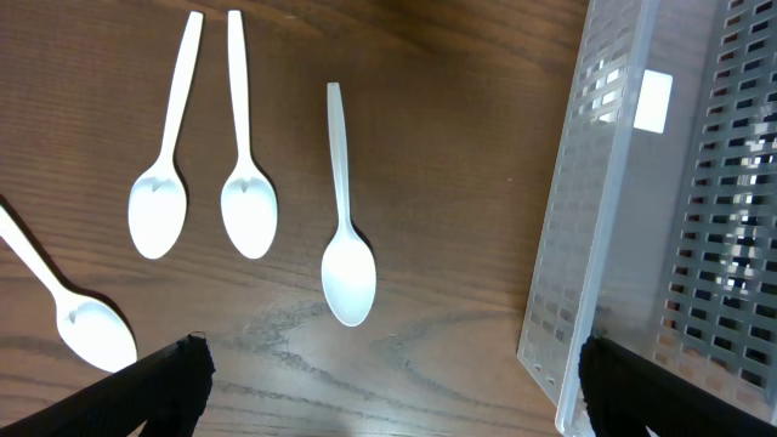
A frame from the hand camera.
Centering the tool tip on the pale utensil at column 158, row 194 calls for a sideways translation of 0.158 m to the left.
Along the tool axis, the pale utensil at column 158, row 194 sits beyond the tool tip by 0.174 m.
